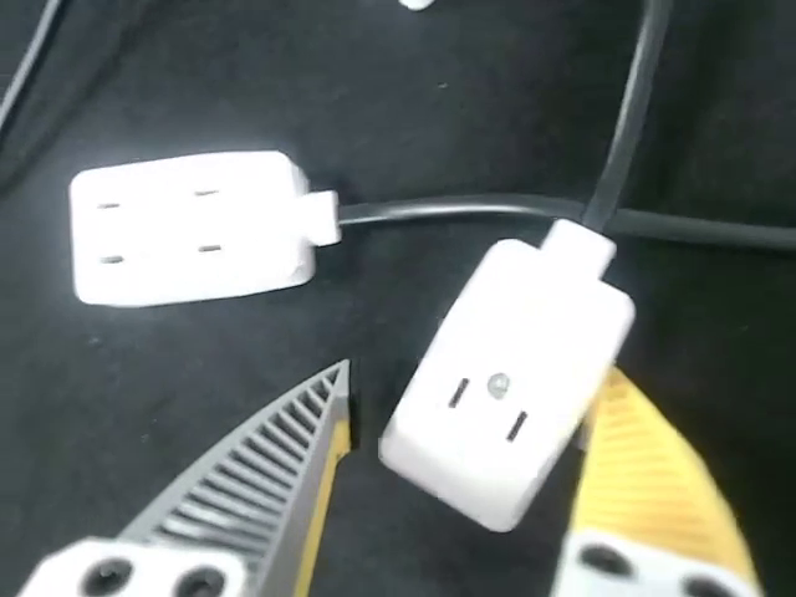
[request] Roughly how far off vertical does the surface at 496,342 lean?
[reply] ~88 degrees.
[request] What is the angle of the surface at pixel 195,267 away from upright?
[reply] ~73 degrees.
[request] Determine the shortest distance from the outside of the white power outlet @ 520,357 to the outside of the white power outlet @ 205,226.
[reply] ~1.2 inches.
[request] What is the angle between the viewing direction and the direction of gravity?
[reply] ~12 degrees.
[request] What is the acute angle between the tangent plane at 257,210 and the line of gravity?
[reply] ~63 degrees.
